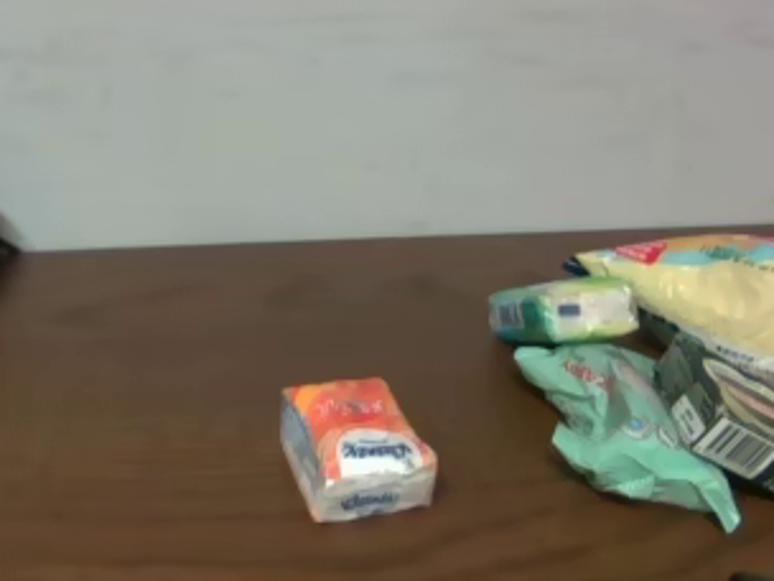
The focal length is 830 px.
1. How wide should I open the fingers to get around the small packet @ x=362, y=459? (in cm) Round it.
About 6 centimeters.
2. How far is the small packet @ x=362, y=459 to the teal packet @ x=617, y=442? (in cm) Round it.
roughly 12 centimeters
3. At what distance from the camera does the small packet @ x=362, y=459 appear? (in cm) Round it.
35 centimeters from the camera.
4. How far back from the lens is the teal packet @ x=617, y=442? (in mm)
Somewhere near 365 millimeters.
